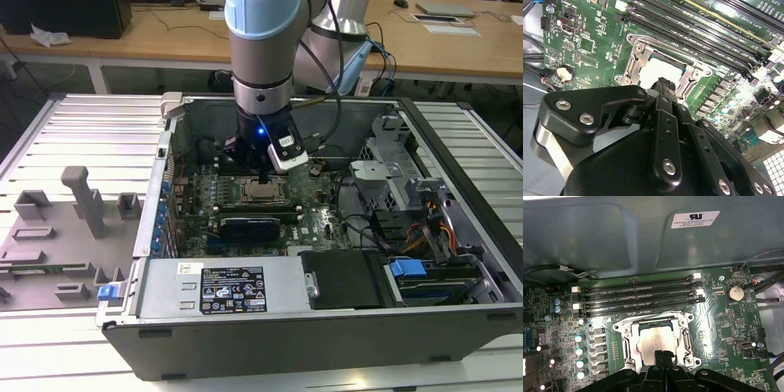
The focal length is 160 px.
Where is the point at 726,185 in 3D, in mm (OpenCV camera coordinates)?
(30, 36, 66)

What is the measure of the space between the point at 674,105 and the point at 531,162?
0.155 m

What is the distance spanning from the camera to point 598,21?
16.7 cm

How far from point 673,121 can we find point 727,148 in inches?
1.51

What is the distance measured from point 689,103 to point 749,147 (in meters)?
0.112

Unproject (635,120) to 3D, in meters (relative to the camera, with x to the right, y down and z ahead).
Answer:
(-0.011, 0.015, 0.109)

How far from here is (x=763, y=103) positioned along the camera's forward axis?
0.186m

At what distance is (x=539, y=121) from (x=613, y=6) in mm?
132

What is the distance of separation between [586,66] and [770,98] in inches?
8.71

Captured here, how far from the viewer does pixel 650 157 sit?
6.8cm

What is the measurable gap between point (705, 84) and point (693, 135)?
0.115 meters

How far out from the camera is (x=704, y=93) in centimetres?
20.1

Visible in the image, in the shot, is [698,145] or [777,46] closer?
[698,145]

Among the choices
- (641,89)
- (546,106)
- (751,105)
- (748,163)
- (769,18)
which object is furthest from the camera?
(751,105)

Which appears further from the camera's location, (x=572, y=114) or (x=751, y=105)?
(x=751, y=105)

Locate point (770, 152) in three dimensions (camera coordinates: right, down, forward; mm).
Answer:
(147, 70, 200)

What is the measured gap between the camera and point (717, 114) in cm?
21.3

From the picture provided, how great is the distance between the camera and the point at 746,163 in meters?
0.091

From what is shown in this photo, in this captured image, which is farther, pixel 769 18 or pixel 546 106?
pixel 769 18

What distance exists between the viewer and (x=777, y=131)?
18.9cm

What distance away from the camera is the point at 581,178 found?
52 mm

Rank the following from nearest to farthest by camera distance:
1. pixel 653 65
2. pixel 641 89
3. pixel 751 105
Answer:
1. pixel 641 89
2. pixel 653 65
3. pixel 751 105

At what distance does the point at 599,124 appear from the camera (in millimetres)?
71
